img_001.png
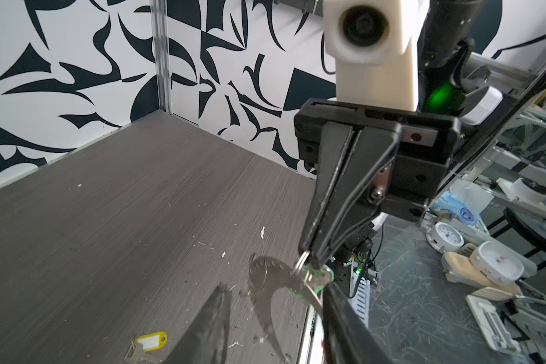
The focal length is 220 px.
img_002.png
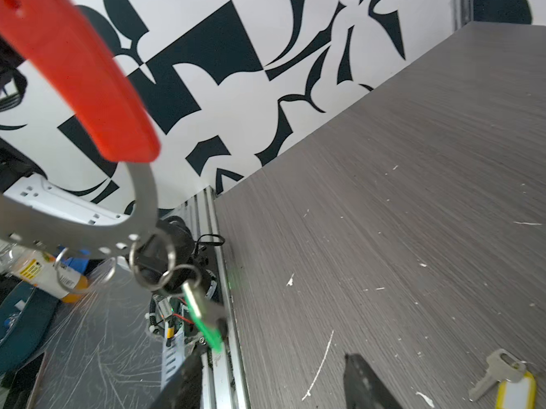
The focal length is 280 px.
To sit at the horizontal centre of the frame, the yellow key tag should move left.
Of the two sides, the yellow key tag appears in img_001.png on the left.
